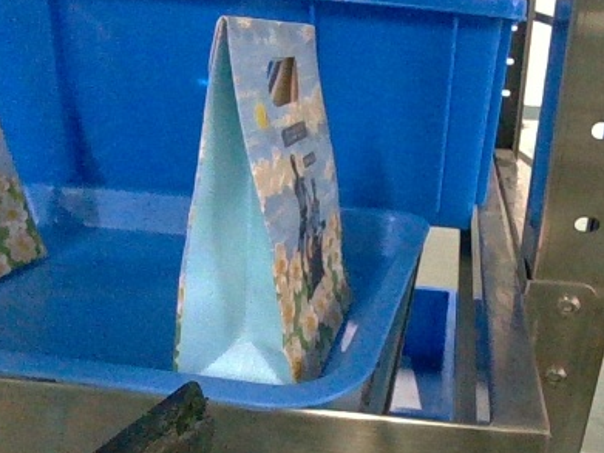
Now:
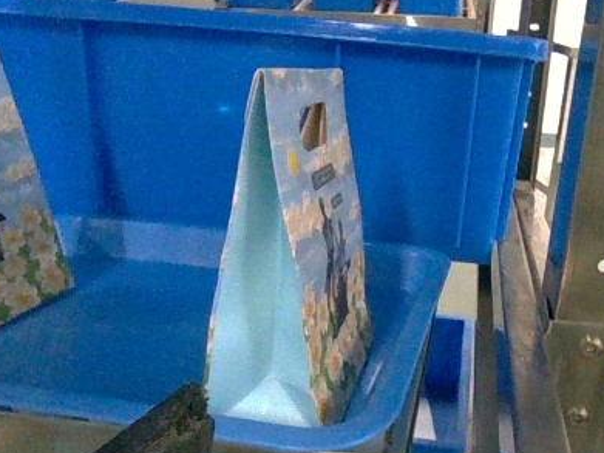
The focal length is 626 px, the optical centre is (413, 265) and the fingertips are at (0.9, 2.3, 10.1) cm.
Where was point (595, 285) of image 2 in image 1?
[572, 243]
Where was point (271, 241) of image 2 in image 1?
[239, 198]
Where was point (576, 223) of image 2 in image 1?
[553, 181]
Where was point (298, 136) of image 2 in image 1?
[267, 91]
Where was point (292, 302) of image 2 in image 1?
[263, 259]
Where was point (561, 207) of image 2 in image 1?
[538, 167]
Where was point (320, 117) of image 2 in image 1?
[291, 73]
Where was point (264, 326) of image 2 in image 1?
[236, 286]
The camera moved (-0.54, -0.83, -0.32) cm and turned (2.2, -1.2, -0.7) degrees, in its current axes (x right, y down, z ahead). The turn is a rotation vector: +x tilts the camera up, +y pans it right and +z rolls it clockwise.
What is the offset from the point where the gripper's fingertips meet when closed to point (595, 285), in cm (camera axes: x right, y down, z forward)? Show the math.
In image 1: (572, 243)
Lens distortion: small
With the camera's turn undone = (572, 243) rotated by (-2.2, 1.2, 0.7) degrees = (586, 269)
Parallax in y = 269 - 285 = -16 px
Pixels from centre = 269 - 265 = 4 px
Depth = (focal length * move down - pixels from centre * move ahead) / parallax = (626 * (-0.83) - 4 * (-0.32)) / (-16) = (-519.58 - (-1.28)) / (-16) = -518.3 / (-16) = 32.4 cm
Right of the camera = (x - centre x) * depth / focal length = (595 - 413) * 32.4 / 626 = 9.4 cm
Down from the camera = (y - centre y) * depth / focal length = (285 - 265) * 32.4 / 626 = 1.0 cm
Offset = (right, down, depth) - fingertips = (9.4, 1.0, 32.4) - (0.9, 2.3, 10.1) = (8.5, -1.3, 22.3) cm
If I closed now, would that point be between the fingertips? no
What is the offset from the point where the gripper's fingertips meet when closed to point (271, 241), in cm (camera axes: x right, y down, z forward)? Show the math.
In image 1: (239, 198)
Lens distortion: small, but the shift is too small to rely on once the turn is undone
Estimated depth: about 24.7 cm
Right of the camera = (x - centre x) * depth / focal length = (271 - 413) * 24.7 / 626 = -5.6 cm
Down from the camera = (y - centre y) * depth / focal length = (241 - 265) * 24.7 / 626 = -0.9 cm
Offset = (right, down, depth) - fingertips = (-5.6, -0.9, 24.7) - (0.9, 2.3, 10.1) = (-6.5, -3.2, 14.6) cm
If I closed now, would that point be between the fingertips? no
